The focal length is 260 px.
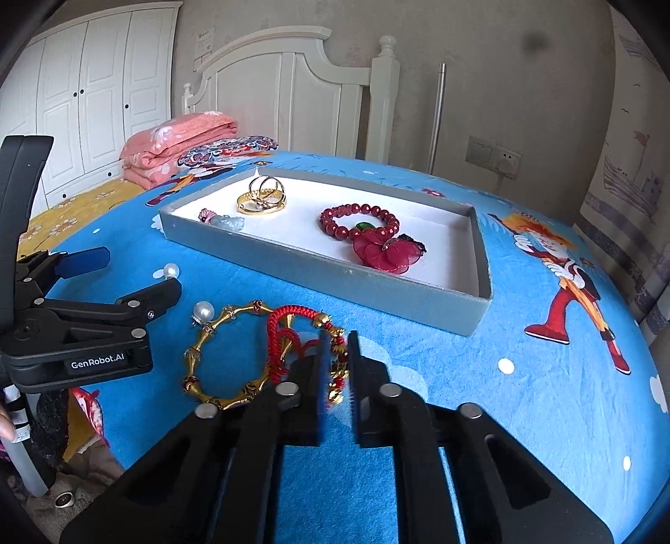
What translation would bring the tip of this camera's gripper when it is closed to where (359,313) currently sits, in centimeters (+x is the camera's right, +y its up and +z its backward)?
(1.3, 1.3, -3.4)

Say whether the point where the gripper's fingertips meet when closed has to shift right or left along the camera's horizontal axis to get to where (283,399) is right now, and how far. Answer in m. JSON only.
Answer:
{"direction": "left", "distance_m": 0.017}

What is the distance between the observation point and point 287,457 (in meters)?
0.09

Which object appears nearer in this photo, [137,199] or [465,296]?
[465,296]

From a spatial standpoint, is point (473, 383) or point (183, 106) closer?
point (473, 383)

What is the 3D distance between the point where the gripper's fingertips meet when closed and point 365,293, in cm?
4.3

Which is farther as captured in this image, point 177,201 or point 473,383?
point 177,201

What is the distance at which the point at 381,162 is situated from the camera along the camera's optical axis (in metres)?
0.80

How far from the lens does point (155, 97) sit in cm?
132.5

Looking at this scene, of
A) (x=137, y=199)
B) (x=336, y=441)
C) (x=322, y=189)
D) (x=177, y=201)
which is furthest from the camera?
(x=137, y=199)

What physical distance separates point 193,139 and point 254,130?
0.30 meters

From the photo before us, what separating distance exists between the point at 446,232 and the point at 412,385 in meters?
0.19

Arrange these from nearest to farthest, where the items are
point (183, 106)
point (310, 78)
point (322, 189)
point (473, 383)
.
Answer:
point (473, 383)
point (322, 189)
point (310, 78)
point (183, 106)

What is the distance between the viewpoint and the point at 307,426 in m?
0.06

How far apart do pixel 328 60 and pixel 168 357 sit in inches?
41.52

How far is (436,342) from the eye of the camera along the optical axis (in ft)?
0.48

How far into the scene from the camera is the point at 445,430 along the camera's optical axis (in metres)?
0.06

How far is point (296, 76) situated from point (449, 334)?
1.09 m

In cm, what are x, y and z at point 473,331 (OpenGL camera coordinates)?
(8.6, -3.5, -14.4)

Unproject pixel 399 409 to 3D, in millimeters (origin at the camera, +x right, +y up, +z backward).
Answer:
(18, -38, -66)

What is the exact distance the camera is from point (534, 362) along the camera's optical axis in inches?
5.13

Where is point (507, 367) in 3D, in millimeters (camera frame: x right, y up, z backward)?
(107, -57, -129)

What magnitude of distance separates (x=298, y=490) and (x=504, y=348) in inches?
5.83

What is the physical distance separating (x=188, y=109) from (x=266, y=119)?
36.01 inches

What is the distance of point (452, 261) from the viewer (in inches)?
8.45

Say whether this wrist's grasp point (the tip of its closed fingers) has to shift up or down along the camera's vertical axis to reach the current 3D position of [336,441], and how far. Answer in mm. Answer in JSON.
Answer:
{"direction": "down", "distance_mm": 37}

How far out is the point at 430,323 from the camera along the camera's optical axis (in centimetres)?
15.3
